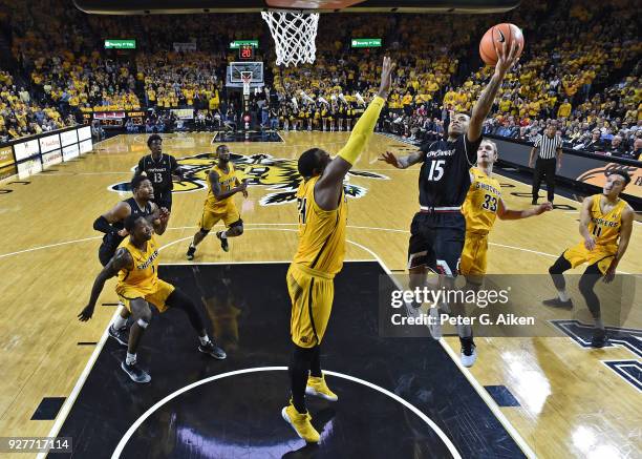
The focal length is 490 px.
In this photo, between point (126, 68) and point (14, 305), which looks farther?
point (126, 68)

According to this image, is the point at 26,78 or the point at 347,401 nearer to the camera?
the point at 347,401

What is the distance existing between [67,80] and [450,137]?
1133 inches

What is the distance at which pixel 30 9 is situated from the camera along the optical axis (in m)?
28.3

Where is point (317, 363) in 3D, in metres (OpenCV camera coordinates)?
(-0.03, 1.05, 3.80)

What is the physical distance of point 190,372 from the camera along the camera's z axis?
426 centimetres

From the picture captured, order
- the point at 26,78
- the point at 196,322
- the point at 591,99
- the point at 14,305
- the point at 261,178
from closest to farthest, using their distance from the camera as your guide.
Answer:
the point at 196,322, the point at 14,305, the point at 261,178, the point at 591,99, the point at 26,78

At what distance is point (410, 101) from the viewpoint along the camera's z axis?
1069 inches

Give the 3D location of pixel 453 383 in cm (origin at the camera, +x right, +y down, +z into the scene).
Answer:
(113, 131, 414)

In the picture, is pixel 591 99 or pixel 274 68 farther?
pixel 274 68

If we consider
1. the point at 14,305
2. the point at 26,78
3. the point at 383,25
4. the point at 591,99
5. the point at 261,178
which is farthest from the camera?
the point at 383,25

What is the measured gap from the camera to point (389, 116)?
2712cm

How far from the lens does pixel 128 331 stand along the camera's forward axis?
479 cm

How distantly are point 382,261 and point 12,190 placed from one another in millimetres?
9683

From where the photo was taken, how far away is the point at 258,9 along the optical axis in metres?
21.9

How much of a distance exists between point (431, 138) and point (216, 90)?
47.9 feet

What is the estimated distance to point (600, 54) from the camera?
20.5m

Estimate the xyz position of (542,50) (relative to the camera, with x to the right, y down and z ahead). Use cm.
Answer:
(1098, -882, 2405)

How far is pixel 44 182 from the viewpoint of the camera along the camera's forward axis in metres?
12.9

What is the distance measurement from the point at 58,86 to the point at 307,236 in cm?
2837

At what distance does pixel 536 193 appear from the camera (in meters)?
10.6

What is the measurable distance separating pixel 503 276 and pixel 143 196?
469 centimetres

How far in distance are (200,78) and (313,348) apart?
95.5ft
